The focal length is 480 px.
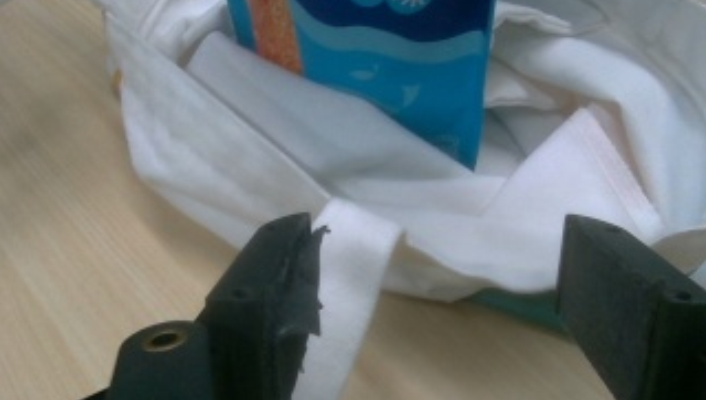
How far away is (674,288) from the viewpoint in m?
0.065

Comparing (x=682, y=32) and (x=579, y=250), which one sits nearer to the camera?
(x=579, y=250)

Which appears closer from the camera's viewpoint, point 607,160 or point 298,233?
point 298,233

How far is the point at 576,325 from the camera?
0.087 meters

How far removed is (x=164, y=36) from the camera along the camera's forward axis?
26.5 centimetres

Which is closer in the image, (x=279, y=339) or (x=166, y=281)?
(x=279, y=339)

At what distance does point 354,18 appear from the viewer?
169 mm

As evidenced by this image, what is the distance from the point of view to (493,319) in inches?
7.36

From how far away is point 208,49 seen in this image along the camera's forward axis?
24.4cm

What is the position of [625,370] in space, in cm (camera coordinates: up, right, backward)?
(-2.7, 4.3, -7.2)

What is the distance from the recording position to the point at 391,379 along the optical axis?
0.579 ft

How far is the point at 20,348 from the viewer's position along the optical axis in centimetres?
19.7

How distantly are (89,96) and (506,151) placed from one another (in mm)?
239

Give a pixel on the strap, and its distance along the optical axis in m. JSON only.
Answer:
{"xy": [351, 281], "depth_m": 0.117}

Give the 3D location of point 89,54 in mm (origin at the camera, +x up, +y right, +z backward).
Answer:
(92, -166, -318)

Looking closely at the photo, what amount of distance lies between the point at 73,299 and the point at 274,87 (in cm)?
12.2

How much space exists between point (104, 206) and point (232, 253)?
7.2cm

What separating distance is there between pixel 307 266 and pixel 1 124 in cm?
27.3
